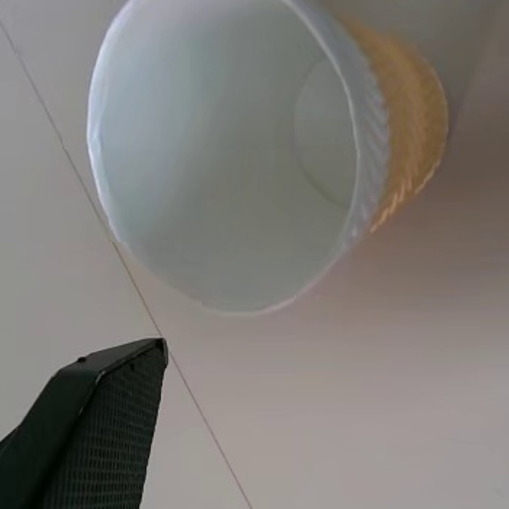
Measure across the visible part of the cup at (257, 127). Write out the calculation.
Actual size ~ 6.7 cm
Endpoints: (180, 288), (316, 8)
Size in pixels = sqrt((316 - 180)**2 + (288 - 8)**2) = 311 px
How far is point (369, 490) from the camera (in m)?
0.25
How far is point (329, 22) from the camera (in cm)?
10.6
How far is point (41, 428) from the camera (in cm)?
6.6
